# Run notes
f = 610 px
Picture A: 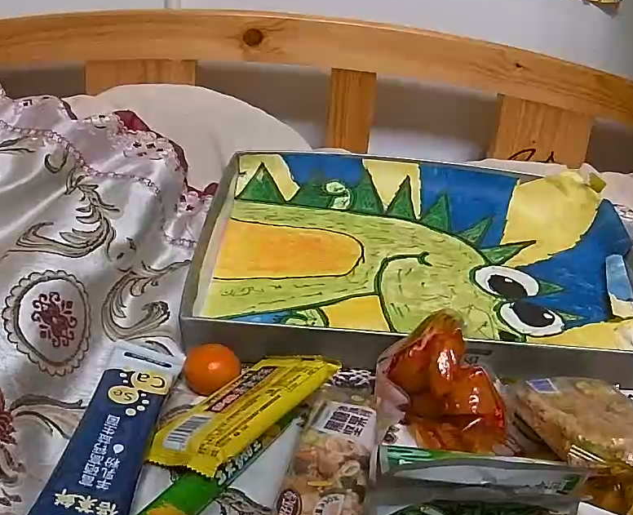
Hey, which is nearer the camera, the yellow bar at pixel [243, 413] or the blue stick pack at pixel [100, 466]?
The blue stick pack.

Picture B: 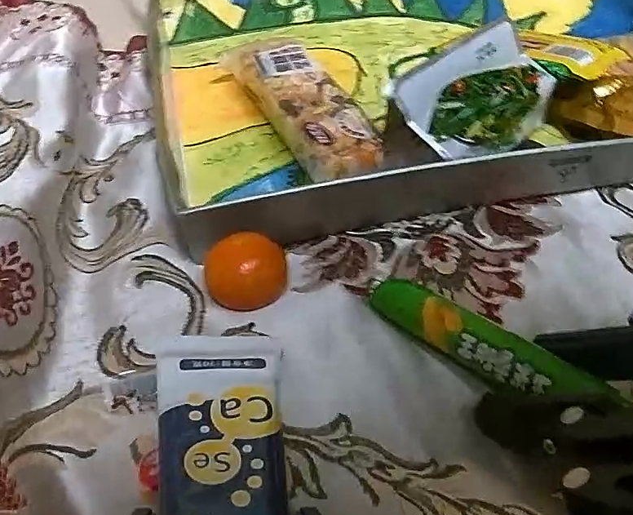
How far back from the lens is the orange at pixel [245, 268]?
23.4 cm.

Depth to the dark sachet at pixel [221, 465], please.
14.7 cm.

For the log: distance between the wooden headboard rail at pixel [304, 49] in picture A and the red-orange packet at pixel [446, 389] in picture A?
41.4 cm.

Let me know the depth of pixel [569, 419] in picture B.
15.4 cm.

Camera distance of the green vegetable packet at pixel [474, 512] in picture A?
24.4 cm.

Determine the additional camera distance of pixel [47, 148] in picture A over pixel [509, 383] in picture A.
10.7 cm.

